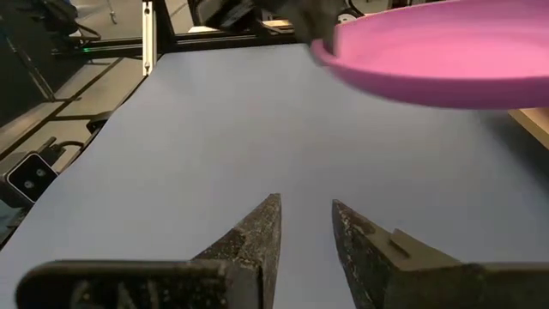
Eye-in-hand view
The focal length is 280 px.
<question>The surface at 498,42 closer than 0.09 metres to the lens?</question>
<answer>No</answer>
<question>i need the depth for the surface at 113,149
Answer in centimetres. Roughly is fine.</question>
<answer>36</answer>
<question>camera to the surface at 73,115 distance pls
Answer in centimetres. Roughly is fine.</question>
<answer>217</answer>
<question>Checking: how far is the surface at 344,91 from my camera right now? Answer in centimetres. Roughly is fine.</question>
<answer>42</answer>
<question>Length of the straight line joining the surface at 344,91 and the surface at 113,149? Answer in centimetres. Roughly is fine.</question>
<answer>34</answer>
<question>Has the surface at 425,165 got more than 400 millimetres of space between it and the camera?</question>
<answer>No</answer>
